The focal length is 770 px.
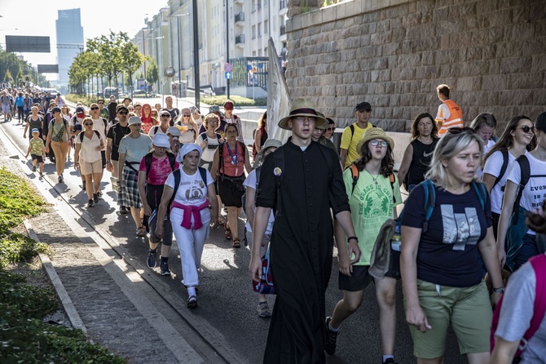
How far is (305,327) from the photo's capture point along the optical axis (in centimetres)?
520

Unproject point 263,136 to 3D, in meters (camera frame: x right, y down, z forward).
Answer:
(-0.15, -0.75, 12.75)

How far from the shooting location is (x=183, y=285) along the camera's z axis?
28.1 ft

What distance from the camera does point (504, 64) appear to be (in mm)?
15195

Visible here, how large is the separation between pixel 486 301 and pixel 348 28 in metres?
18.5

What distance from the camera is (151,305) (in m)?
7.45

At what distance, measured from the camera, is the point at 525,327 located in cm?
280

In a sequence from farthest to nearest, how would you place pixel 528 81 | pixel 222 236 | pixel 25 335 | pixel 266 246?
pixel 528 81, pixel 222 236, pixel 266 246, pixel 25 335

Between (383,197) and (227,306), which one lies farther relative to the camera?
(227,306)

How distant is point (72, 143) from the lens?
68.0 ft

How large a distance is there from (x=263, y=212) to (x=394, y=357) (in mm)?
1494

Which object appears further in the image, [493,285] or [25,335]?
[25,335]

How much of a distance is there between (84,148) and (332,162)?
397 inches

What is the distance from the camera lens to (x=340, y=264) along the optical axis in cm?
559

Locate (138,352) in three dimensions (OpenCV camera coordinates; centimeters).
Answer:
(-104, 132, 600)

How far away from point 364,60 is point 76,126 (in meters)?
8.14

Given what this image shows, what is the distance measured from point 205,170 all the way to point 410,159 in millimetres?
2385

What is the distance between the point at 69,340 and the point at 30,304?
1398 millimetres

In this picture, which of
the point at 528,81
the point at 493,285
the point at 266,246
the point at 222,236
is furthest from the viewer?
the point at 528,81

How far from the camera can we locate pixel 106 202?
1518cm

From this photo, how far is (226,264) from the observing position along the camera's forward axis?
971 centimetres

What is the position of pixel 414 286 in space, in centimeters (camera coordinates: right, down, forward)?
(78, 58, 427)
